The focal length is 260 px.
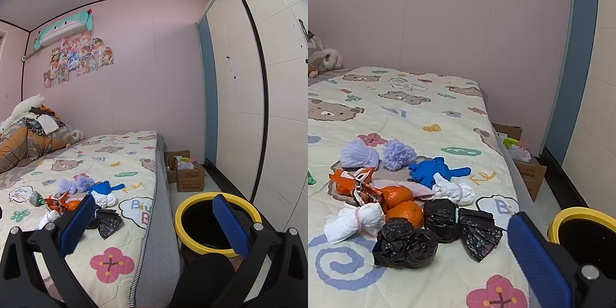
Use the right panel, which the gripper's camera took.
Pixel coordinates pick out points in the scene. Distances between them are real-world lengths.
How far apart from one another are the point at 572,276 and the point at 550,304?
12mm

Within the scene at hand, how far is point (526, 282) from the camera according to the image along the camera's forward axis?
0.329 m

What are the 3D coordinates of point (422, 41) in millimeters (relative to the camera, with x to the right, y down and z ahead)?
(-257, -808, 1744)

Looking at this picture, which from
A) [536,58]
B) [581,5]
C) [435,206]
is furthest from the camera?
[536,58]

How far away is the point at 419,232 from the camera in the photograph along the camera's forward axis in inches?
12.04

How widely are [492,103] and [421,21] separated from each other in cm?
79.5

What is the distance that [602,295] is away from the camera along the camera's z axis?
6.4 cm

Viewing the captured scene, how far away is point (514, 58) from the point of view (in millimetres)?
1818

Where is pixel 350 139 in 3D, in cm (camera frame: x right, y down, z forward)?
(-29.0, -3.8, 63.5)

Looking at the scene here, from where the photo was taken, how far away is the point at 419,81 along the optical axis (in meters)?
1.550

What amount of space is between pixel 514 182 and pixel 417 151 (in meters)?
0.255

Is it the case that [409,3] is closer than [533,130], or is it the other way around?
[409,3]

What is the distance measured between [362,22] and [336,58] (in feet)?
1.099

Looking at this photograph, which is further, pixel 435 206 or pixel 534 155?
pixel 534 155

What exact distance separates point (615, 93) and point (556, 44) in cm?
77.8

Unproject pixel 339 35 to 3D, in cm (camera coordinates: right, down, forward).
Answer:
(-88.6, -90.2, 166.8)

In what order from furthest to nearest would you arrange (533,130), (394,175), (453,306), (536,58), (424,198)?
(533,130), (536,58), (394,175), (424,198), (453,306)

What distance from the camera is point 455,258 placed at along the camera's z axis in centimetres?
34.2

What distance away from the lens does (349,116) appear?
30.90 inches

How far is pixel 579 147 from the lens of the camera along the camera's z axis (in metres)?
1.531

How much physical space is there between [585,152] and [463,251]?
52.45 inches

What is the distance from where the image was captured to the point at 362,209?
12.89 inches

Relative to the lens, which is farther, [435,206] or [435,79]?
[435,79]
